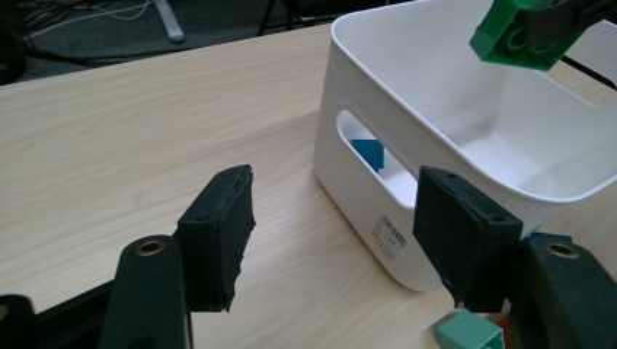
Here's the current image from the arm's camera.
[INFO] the surface at (106, 166) observed depth: 0.298m
[INFO] the surface at (304, 151) / the surface at (457, 87) distance: 0.200m
[INFO] more remote of the surface at (331, 58) and the surface at (304, 151): the surface at (304, 151)
[INFO] the surface at (351, 310) camera distance: 0.241m
[INFO] the surface at (381, 323) depth estimate: 0.238m
[INFO] range to the surface at (162, 146): 0.321m
[INFO] the surface at (351, 310) distance from the surface at (331, 58): 0.186m
